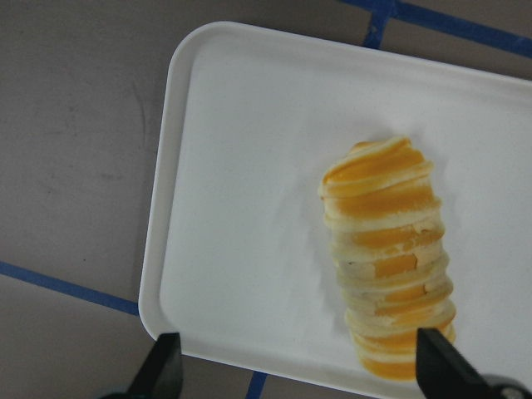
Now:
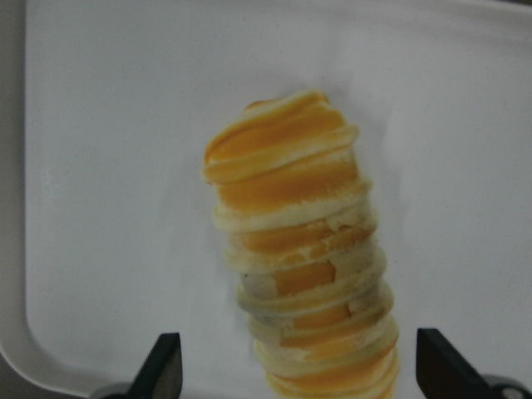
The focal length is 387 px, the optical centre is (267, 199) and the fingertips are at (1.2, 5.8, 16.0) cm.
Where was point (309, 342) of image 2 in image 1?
[396, 311]
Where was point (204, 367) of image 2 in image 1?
[296, 339]
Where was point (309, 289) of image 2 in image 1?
[398, 273]
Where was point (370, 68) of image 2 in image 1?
[438, 120]
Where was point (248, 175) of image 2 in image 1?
[363, 193]
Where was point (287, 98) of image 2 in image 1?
[387, 141]
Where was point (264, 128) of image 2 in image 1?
[373, 161]
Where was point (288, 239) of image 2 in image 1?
[387, 237]
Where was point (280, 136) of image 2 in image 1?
[384, 167]
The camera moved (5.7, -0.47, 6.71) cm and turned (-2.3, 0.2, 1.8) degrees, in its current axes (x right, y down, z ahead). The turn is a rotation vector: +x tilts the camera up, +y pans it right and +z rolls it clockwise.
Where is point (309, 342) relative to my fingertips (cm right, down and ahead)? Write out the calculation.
Match in image 1: (396, 311)
Lens distortion: small
Without the rotation = (396, 311) rotated by (2.3, -0.2, -1.8) degrees = (396, 290)
Disparity in x = 396 - 309 = 87 px
Pixels from centre = 396 - 267 = 129 px
Depth = (focal length * move right - pixels from centre * move ahead) / disparity = (387 * 5.7 - 129 * 6.71) / 87 = (2205.9 - 865.59) / 87 = 1340.31 / 87 = 15.4 cm
Right of the camera = (x - centre x) * depth / focal length = (309 - 267) * 15.4 / 387 = 1.7 cm
Down from the camera = (y - centre y) * depth / focal length = (342 - 199) * 15.4 / 387 = 5.7 cm
From the fingertips = (right, down, depth) - fingertips = (1.7, 5.7, 15.4) - (1.2, 5.8, 16.0) = (0.5, -0.1, -0.6) cm
Would the fingertips close on that exact spot? yes
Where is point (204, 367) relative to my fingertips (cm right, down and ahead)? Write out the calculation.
Match in image 1: (296, 339)
Lens distortion: small
Without the rotation = (296, 339) rotated by (2.3, -0.2, -1.8) degrees = (298, 321)
Disparity in x = 298 - 204 = 94 px
Pixels from centre = 298 - 267 = 31 px
Depth = (focal length * move right - pixels from centre * move ahead) / disparity = (387 * 5.7 - 31 * 6.71) / 94 = (2205.9 - 208.01) / 94 = 1997.89 / 94 = 21.3 cm
Right of the camera = (x - centre x) * depth / focal length = (204 - 267) * 21.3 / 387 = -3.5 cm
Down from the camera = (y - centre y) * depth / focal length = (367 - 199) * 21.3 / 387 = 9.2 cm
From the fingertips = (right, down, depth) - fingertips = (-3.5, 9.2, 21.3) - (1.2, 5.8, 16.0) = (-4.7, 3.4, 5.3) cm
Would the fingertips close on that exact spot? no
